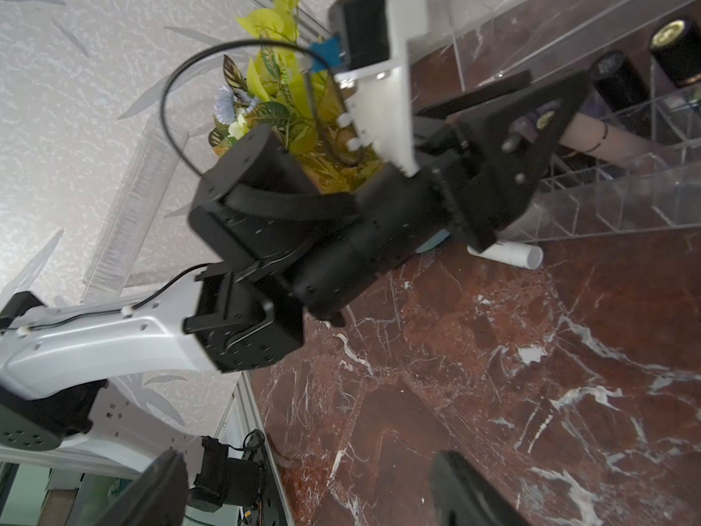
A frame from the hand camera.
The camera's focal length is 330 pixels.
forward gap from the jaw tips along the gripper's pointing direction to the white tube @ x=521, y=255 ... 20.1cm
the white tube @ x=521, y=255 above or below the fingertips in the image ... Above
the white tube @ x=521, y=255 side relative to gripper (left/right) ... Right
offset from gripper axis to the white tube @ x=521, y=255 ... 18.1cm right and 2.7cm down
